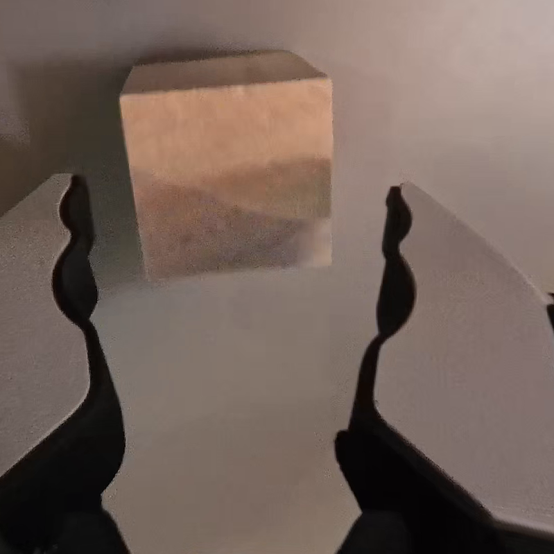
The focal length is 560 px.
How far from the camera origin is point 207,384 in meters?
0.232

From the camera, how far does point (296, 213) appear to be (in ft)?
0.475

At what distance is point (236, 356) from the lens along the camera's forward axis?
0.227m

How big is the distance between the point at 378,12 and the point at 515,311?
0.119 metres

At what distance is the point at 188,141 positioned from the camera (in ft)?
0.428

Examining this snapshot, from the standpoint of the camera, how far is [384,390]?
7.8 cm

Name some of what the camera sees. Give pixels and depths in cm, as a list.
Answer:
- big wooden block (224, 163): 13.5 cm

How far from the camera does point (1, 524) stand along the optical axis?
63 millimetres

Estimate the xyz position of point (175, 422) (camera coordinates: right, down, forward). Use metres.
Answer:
(-0.044, 0.059, 0.239)

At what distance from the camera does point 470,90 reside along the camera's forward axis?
0.188 m

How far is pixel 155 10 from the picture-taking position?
15.9 cm

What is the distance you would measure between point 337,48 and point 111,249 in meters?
0.103

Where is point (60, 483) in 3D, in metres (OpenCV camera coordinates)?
(-0.027, 0.025, 0.069)
